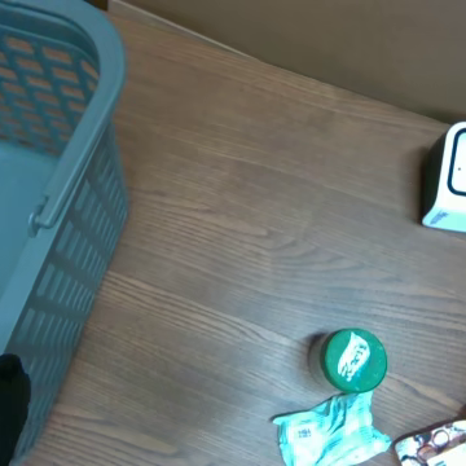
On which side should I place a label so it sits over the jar, left or right? -> right
Cropping slivers off the image's upper edge, which object is lost sooner, the jar or the teal pack? -> the jar
